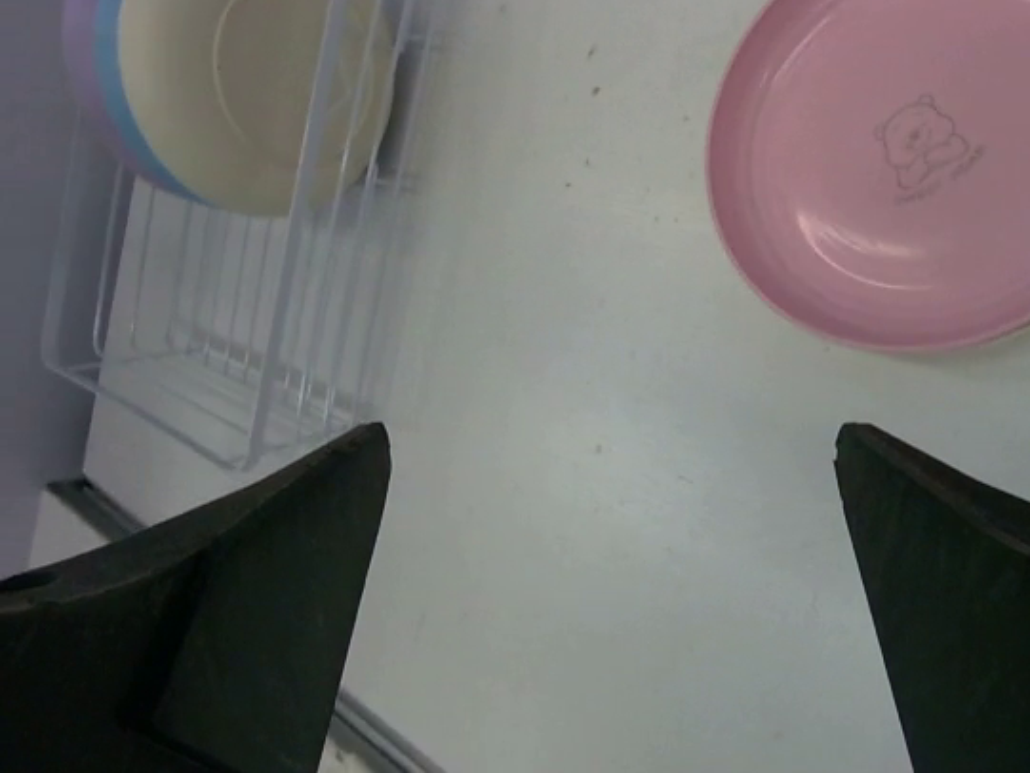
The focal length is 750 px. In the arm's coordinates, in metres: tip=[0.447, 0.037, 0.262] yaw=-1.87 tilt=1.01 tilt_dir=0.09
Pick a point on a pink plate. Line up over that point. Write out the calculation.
Pink plate: at (945, 124)
Going straight down, the gripper lands at: (892, 388)
Offset right in the picture ≈ 0.034 m
Offset up in the picture ≈ 0.126 m
Picture right, in the arm's axes = (cos(yaw), sin(yaw)) = (cos(-1.87), sin(-1.87)) = (-0.295, -0.956)
Picture up, in the arm's axes = (-sin(yaw), cos(yaw)) = (0.956, -0.295)
Move = offset right · picture right + offset up · picture up = 0.034 · (-0.295, -0.956) + 0.126 · (0.956, -0.295) = (0.110, -0.070) m
Target = tip + move = (0.447, 0.037) + (0.110, -0.070) = (0.557, -0.033) m
Length of the move = √(0.110² + (-0.070)²) = 0.130 m
Lined up already (within 0.02 m)? 0.130 ≥ 0.02, so no
